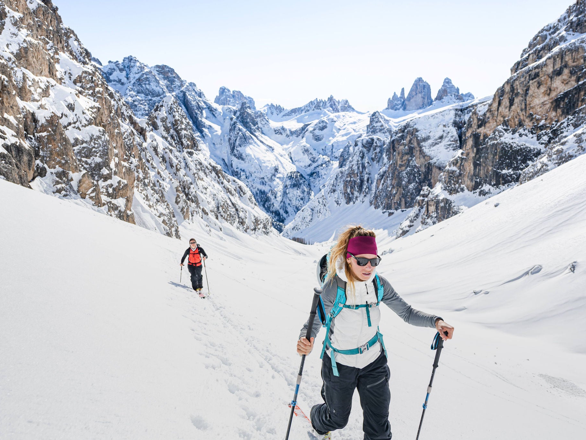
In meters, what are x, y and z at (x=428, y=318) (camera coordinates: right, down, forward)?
(1.74, 1.27, 4.09)

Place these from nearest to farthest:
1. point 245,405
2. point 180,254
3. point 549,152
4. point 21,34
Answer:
point 245,405 < point 180,254 < point 21,34 < point 549,152

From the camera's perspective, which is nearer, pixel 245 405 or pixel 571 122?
pixel 245 405

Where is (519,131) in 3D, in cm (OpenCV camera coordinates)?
(5491, -2130, 7675)

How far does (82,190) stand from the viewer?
3876 centimetres

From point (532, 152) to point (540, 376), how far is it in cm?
8342

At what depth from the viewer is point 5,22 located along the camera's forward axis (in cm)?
3768

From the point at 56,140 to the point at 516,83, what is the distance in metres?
92.7

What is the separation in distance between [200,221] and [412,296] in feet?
216

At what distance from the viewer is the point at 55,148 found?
36.2 meters

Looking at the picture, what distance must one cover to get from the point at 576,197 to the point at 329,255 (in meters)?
23.1

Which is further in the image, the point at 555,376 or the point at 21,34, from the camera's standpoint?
the point at 21,34

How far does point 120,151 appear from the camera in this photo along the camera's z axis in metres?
51.7

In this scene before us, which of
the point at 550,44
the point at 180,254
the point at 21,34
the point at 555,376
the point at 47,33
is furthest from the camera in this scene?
the point at 550,44

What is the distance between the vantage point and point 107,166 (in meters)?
43.7

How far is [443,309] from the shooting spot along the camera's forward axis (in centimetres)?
1672

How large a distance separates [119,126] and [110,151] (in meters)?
11.1

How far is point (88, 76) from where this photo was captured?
2008 inches

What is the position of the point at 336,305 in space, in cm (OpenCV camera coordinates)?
(52, 101, 379)

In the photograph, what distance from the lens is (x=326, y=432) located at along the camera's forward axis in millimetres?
4180

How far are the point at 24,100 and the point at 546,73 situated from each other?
92173mm

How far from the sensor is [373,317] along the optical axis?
152 inches

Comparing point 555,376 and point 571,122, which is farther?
point 571,122
